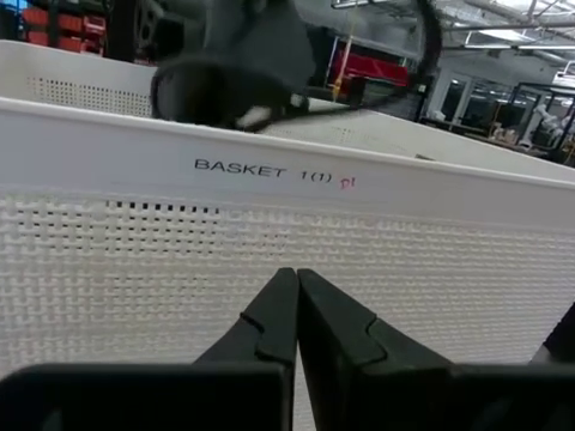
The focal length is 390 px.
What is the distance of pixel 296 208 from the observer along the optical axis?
12.7cm

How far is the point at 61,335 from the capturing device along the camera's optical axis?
4.75 inches

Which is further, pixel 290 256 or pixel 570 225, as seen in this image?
pixel 570 225

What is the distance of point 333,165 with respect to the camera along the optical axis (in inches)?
4.86

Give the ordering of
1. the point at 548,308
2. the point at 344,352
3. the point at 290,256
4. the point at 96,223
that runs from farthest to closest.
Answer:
the point at 548,308
the point at 290,256
the point at 96,223
the point at 344,352

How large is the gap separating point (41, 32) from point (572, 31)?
5.329 m

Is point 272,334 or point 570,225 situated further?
point 570,225

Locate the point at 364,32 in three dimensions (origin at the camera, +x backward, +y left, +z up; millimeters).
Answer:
(-4465, -864, 2068)

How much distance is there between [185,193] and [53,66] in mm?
292

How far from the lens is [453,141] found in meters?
0.345

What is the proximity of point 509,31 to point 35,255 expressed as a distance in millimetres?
5734

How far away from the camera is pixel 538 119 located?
4.776m

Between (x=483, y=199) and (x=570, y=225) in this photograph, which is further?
(x=570, y=225)

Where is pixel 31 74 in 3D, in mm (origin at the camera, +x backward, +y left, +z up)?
(-308, 216, 119)

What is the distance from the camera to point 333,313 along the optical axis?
7.6cm

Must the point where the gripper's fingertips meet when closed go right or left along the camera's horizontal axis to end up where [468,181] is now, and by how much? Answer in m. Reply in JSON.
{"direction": "right", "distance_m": 0.063}

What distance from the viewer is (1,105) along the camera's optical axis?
8.4cm

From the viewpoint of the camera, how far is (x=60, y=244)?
0.105 meters

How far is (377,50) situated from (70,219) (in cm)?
479.2

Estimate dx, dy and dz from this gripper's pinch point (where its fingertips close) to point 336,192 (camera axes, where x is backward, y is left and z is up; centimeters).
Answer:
(-1.9, -1.4, 2.6)

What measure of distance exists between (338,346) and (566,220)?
15.4cm

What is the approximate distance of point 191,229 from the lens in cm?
11.7

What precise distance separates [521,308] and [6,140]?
0.717 ft

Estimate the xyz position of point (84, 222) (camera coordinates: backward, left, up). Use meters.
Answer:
(-0.104, 0.057, -0.002)

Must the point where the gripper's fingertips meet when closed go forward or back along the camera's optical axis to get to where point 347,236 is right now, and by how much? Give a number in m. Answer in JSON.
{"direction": "forward", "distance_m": 0.031}

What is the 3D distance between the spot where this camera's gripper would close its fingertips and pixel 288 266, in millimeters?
28

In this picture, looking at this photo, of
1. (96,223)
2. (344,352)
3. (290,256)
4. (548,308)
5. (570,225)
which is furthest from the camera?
(548,308)
